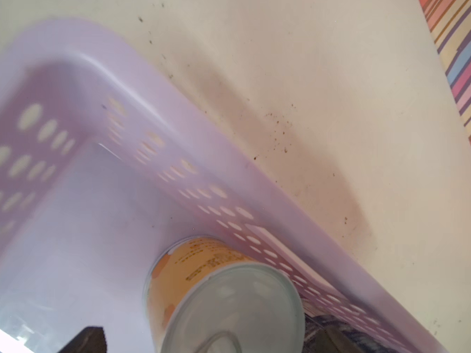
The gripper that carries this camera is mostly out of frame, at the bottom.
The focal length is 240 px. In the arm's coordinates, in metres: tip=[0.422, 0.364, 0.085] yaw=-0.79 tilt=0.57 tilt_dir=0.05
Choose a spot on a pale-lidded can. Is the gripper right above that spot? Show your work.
Pale-lidded can: pixel (224, 309)
Where the gripper would land: (210, 333)
Offset right in the picture ≈ 0.006 m
Offset up in the picture ≈ 0.009 m
Picture right, in the arm's axes = (cos(yaw), sin(yaw)) = (cos(-0.79), sin(-0.79)) = (0.704, -0.710)
Picture up, in the arm's axes = (-sin(yaw), cos(yaw)) = (0.710, 0.704)
Move = offset right * picture right + offset up * picture up = 0.006 * (0.704, -0.710) + 0.009 * (0.710, 0.704) = (0.011, 0.002) m
Target = tip + move = (0.422, 0.364) + (0.011, 0.002) = (0.433, 0.366) m
Distance to move = sqrt(0.011^2 + 0.002^2) = 0.011 m
Lined up (within 0.02 m)? 0.011 < 0.02, so yes
